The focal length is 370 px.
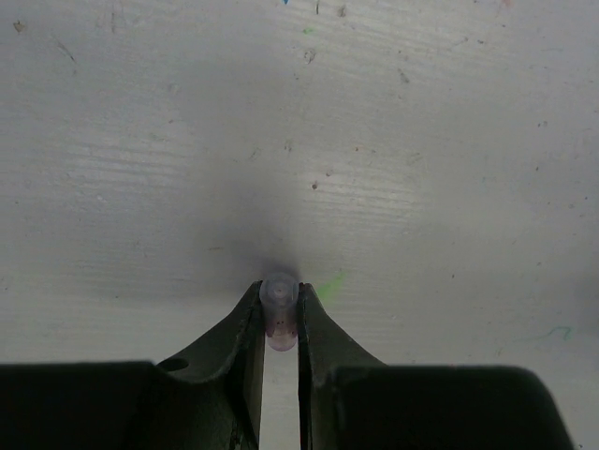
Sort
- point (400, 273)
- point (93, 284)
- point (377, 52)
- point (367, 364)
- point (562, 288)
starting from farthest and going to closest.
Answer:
point (562, 288) → point (400, 273) → point (93, 284) → point (377, 52) → point (367, 364)

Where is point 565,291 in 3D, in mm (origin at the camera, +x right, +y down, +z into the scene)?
(133, 32, 185)

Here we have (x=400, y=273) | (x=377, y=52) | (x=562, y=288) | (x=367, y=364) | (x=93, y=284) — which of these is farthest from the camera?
(x=562, y=288)

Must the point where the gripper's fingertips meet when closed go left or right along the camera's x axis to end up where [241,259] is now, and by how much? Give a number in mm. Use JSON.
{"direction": "left", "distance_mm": 18}

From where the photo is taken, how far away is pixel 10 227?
12.9cm

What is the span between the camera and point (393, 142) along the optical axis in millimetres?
136

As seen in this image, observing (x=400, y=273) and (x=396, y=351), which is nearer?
(x=400, y=273)

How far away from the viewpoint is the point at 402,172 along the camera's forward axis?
14.2cm

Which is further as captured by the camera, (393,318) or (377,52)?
(393,318)

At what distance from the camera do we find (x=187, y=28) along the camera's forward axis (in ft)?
0.36

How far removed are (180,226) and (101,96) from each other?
0.166 feet

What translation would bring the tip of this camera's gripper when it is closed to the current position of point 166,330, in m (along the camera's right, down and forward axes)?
(-0.052, 0.020, 0.010)

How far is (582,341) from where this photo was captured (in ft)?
0.67

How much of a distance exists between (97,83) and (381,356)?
0.17m

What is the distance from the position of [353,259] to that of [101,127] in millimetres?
106

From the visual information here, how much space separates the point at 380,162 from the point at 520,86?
5.9cm

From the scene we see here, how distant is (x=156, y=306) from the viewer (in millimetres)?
152

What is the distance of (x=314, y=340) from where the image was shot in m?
0.09

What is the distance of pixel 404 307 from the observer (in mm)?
173

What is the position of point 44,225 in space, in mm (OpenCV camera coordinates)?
(-94, -1, 130)

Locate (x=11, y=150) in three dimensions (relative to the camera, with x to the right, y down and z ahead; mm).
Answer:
(-96, -25, 118)

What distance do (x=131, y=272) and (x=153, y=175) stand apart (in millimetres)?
42

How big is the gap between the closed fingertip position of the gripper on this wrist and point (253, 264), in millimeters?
16

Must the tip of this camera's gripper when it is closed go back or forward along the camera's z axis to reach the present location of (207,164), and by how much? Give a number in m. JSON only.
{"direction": "back", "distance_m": 0.019}

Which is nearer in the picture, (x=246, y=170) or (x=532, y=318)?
(x=246, y=170)

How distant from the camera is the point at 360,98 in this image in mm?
128

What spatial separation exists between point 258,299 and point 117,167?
0.07 meters
